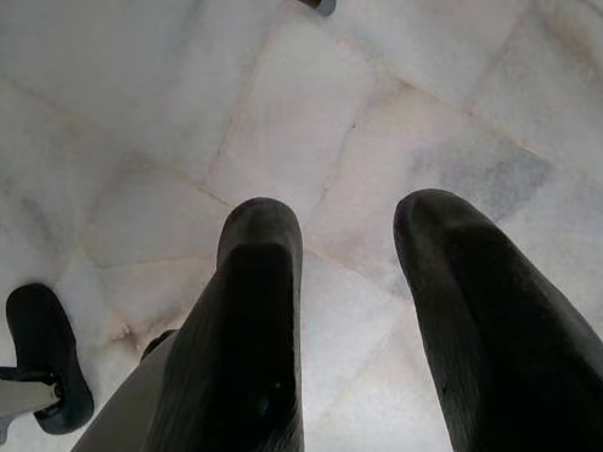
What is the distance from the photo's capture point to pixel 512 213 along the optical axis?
65.0 cm

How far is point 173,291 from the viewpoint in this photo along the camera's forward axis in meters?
0.648

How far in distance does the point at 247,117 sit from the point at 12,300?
1.275 feet

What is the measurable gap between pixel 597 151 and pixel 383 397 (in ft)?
1.424

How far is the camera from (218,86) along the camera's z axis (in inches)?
25.08

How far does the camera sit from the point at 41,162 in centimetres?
64.0

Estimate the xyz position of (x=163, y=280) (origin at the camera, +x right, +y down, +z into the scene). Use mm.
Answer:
(-182, 71, 647)

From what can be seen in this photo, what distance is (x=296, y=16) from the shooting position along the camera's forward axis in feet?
2.075

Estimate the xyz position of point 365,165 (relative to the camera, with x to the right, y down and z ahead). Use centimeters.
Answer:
(8.4, -7.9, 64.4)

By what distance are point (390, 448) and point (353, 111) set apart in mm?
451

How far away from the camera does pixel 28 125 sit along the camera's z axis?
0.639m

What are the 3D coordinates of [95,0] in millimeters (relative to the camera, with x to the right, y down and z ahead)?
(-275, -301, 631)

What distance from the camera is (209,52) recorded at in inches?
24.99

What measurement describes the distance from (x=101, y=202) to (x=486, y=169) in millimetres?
512

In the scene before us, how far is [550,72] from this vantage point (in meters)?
0.639

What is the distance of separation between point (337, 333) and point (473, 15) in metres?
0.460

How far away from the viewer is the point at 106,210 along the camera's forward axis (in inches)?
25.29

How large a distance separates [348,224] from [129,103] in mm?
331
